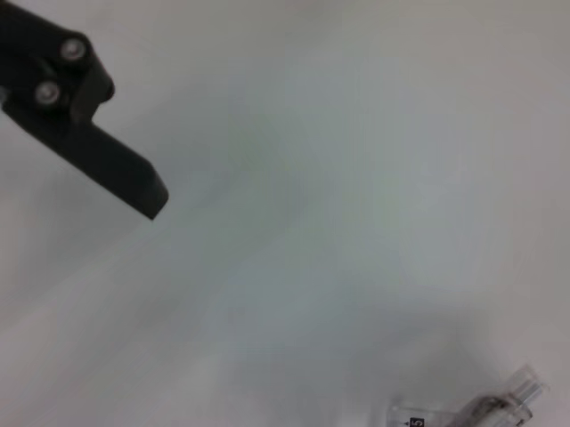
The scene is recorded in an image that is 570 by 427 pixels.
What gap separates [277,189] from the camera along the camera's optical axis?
0.222 meters

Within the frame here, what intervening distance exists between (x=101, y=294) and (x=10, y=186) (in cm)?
6.4

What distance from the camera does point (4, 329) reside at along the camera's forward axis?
0.218 meters

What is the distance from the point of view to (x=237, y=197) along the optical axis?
0.223m

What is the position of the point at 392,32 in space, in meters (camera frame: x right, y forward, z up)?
(0.044, 0.234, 0.079)

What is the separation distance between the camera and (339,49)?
0.235m

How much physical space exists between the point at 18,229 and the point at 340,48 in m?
0.157

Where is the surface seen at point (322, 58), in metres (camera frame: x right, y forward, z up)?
(0.014, 0.234, 0.068)

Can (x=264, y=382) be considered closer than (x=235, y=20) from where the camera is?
Yes

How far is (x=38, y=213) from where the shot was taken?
9.01 inches

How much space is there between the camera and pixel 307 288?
211mm

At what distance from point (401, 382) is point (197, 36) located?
6.67 inches

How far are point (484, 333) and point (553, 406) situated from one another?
34mm

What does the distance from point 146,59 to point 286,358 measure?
14.4 cm

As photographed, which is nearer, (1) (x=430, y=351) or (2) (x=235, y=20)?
(1) (x=430, y=351)

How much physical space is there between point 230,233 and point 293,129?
52mm

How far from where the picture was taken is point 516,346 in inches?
7.89

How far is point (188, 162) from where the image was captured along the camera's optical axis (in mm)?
228

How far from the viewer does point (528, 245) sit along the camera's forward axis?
0.684 feet

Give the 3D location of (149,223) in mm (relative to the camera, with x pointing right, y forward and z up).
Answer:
(-59, 223, -4)
